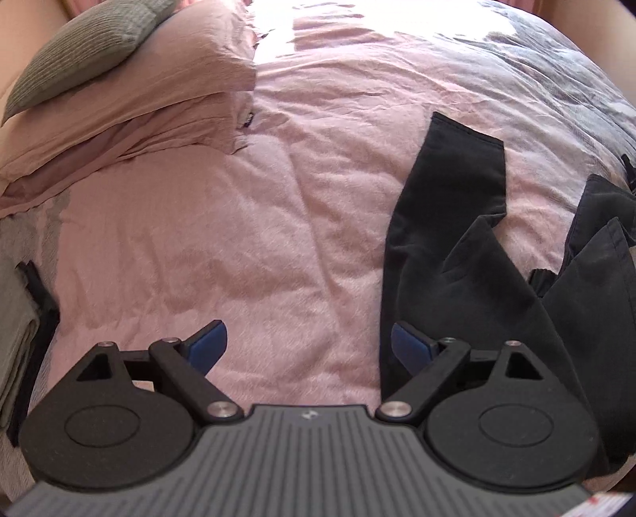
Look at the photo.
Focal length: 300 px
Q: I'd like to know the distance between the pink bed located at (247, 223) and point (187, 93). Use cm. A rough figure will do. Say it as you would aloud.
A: Twenty-five centimetres.
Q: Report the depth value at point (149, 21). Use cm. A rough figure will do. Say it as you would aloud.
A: Thirty-seven centimetres.
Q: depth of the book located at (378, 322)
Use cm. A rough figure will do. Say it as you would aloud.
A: Not in frame.
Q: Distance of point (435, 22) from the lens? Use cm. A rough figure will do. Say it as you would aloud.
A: Sixty-two centimetres.
